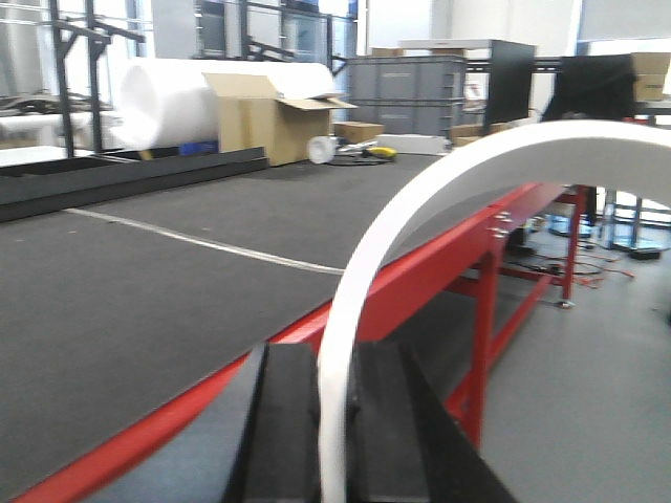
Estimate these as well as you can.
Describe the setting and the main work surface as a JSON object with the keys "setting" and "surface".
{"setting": "indoor workshop or warehouse-like space", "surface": "long dark tabletop with a red frame"}
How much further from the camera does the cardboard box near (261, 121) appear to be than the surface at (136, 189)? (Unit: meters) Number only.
0.34
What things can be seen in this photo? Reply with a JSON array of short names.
["long table with a dark top", "cardboard boxes", "large white roll", "grey plastic crate", "roll of tape", "white curved band", "windows", "cables on the floor"]
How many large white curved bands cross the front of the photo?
One
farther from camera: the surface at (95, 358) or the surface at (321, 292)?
surface at (321, 292)
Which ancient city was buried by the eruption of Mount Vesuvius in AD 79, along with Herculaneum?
Pompeii
